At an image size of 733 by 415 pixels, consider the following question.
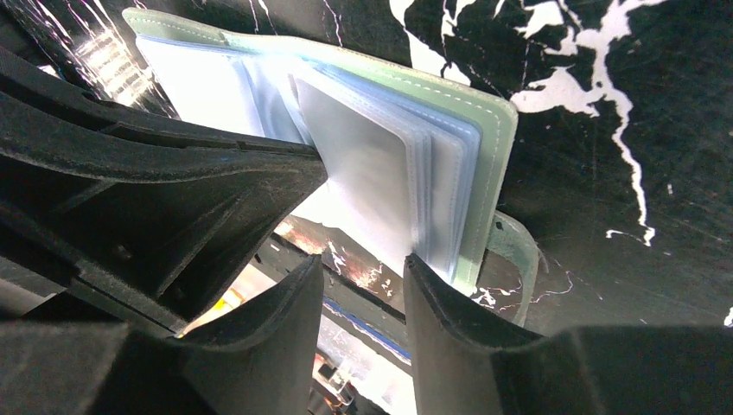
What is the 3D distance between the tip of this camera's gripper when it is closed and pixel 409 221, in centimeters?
2.4

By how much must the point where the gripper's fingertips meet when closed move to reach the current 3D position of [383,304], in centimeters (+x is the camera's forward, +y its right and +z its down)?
(12.8, 1.4, 5.0)

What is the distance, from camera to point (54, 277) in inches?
3.33

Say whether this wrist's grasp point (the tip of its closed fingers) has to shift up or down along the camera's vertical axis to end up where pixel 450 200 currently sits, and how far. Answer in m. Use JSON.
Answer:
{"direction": "up", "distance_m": 0.023}

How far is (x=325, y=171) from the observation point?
0.516ft

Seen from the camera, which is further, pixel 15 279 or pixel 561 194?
pixel 561 194

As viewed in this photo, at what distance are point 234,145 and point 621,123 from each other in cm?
11.2

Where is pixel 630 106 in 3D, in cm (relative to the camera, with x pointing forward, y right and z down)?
(7.4, 5.3, -2.1)

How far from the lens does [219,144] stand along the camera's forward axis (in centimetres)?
12.7

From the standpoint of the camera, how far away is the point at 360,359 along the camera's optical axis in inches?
18.90

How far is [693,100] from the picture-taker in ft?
0.220

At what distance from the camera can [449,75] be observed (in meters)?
0.095

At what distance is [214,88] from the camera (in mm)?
151

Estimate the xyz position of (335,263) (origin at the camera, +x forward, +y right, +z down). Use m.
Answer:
(0.263, -0.022, 0.036)

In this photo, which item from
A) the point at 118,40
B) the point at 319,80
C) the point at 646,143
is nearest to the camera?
the point at 646,143

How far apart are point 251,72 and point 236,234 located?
0.061 metres

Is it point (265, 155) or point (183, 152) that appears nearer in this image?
point (183, 152)

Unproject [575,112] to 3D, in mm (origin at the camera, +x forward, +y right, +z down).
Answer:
(82, 46, -22)

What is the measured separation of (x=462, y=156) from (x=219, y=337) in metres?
0.076

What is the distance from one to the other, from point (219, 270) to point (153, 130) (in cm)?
5.5

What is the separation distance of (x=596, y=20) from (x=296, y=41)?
0.084 m

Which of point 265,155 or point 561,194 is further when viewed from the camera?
point 265,155

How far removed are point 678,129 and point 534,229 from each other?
0.165 ft

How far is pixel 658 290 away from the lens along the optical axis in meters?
0.103

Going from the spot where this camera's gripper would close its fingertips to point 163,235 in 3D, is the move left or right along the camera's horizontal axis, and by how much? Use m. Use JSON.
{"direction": "left", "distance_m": 0.063}

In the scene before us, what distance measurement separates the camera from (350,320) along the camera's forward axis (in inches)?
13.97

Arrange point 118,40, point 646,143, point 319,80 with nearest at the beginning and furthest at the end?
point 646,143, point 319,80, point 118,40
